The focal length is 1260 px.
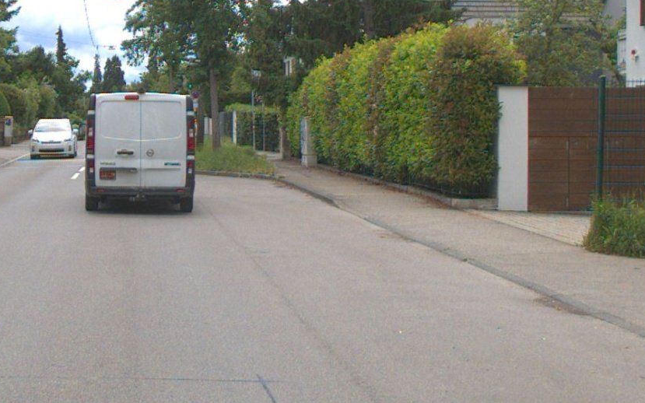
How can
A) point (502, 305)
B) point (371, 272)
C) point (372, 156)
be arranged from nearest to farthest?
point (502, 305) → point (371, 272) → point (372, 156)

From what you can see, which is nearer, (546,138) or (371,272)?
(371,272)

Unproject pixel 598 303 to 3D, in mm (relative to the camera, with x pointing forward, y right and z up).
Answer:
(11452, 2404, -837)

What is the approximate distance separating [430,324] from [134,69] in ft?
178

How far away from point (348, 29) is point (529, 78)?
16.9 metres

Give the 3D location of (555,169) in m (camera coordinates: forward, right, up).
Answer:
(22.58, 4.04, 0.55)

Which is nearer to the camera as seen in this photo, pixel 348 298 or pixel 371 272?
pixel 348 298

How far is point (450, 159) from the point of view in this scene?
22.5 m

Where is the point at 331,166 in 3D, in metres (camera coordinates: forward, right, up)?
(35.90, 0.25, 0.93)

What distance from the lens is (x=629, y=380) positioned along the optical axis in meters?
8.19

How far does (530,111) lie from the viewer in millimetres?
22457

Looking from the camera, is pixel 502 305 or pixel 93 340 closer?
pixel 93 340

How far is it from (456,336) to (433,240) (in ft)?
25.5

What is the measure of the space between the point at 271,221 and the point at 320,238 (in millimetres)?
2906

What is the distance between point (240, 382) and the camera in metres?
7.55

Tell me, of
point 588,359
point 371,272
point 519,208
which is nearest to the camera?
point 588,359

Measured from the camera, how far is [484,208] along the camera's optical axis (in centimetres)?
2246

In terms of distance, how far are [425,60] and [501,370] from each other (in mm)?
16156

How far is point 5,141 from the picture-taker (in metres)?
62.1

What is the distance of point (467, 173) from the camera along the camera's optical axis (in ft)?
73.2

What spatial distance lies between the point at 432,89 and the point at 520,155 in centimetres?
193

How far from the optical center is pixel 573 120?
74.0 ft

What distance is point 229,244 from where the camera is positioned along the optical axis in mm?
16141
